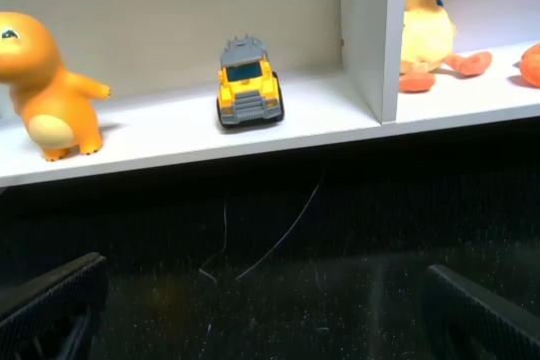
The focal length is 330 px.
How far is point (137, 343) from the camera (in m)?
0.25
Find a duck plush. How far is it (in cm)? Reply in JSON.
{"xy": [429, 28], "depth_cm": 32.2}
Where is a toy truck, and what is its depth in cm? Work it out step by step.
Pixel: (248, 102)
Endpoints: (220, 84), (277, 76)
Size in pixels = √((277 − 220)² + (84 − 76)²) = 58 px
Actual size ≈ 5.6 cm
Distance from the camera = focal length × actual size ÷ size in pixels = 330 × 5.6 ÷ 58 = 31.9 cm
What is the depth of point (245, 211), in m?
0.36
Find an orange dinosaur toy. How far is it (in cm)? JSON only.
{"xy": [16, 53], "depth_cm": 27.0}
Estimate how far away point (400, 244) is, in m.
0.29
